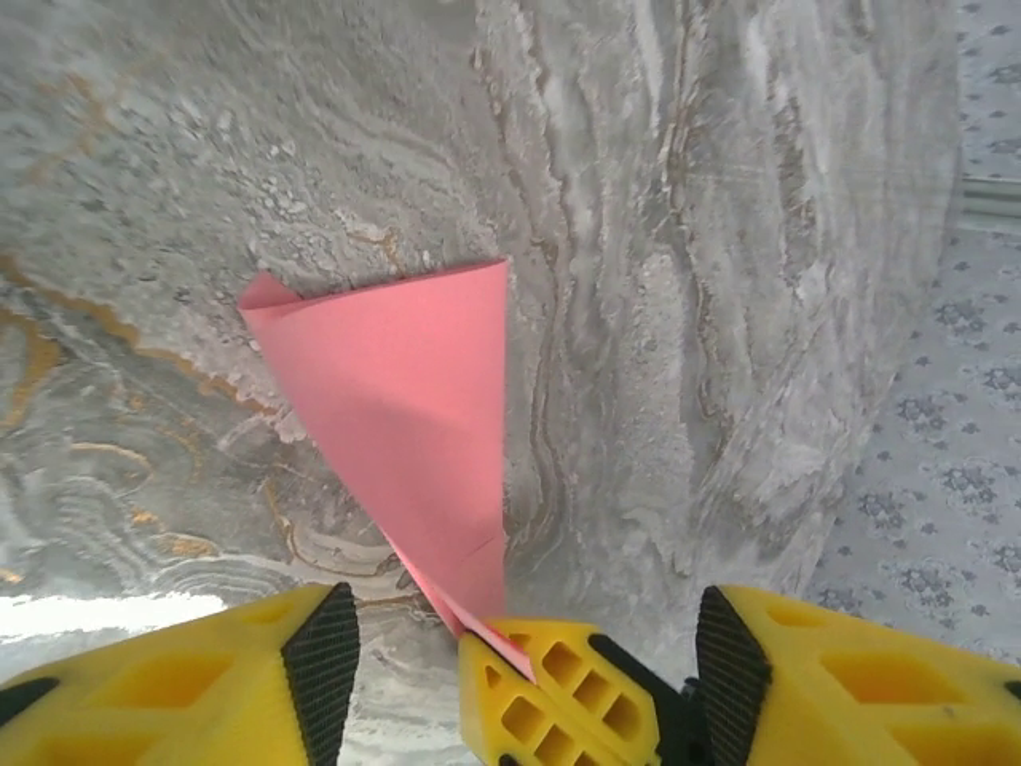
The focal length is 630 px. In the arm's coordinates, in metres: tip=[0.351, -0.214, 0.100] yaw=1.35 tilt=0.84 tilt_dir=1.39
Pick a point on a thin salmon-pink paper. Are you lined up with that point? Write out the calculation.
Thin salmon-pink paper: pixel (388, 371)
Spot straight below the gripper: (254, 434)
Error right in the picture ≈ 0.038 m
Error up in the picture ≈ 0.005 m
Picture right, in the arm's axes = (cos(yaw), sin(yaw)) = (cos(1.35), sin(1.35)) = (0.219, 0.976)
Picture up, in the arm's axes = (-sin(yaw), cos(yaw)) = (-0.976, 0.219)
Move = error right * picture right + error up * picture up = 0.038 * (0.219, 0.976) + 0.005 * (-0.976, 0.219) = (0.003, 0.038) m
Goal = tip + move = (0.351, -0.214) + (0.003, 0.038) = (0.354, -0.176) m
Length of the move = sqrt(0.003^2 + 0.038^2) = 0.038 m
Lined up (within 0.02 m)? 0.038 >= 0.02, so no
